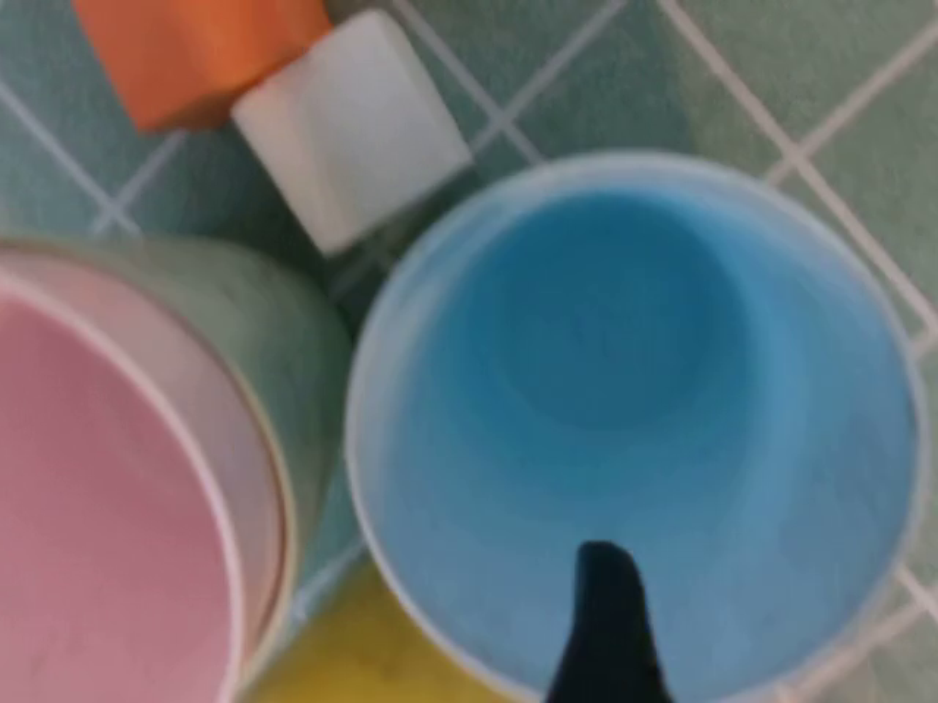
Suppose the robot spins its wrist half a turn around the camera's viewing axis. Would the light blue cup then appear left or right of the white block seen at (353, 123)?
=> Left
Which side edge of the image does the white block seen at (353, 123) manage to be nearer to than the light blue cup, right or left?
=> Left
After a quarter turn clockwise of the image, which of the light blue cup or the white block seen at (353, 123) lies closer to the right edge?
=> The white block
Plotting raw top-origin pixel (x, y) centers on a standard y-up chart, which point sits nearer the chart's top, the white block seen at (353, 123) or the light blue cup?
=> The light blue cup
